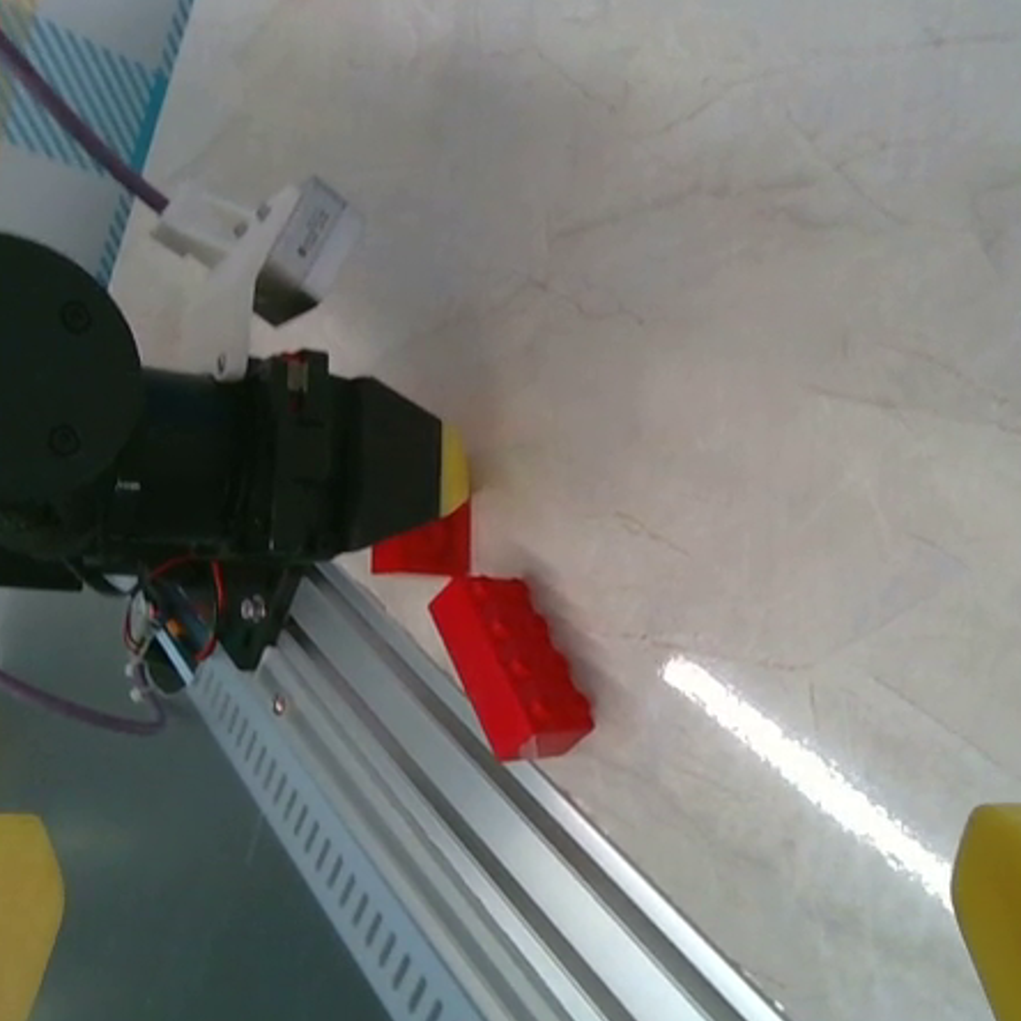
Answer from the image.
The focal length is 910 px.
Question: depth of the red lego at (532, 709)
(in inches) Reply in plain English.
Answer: The red lego at (532, 709) has a depth from the camera of 11 inches.

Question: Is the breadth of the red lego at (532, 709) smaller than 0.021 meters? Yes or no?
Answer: No.

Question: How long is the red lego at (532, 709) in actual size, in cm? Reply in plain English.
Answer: Judging from the image, the red lego at (532, 709) is about 7 centimeters long.

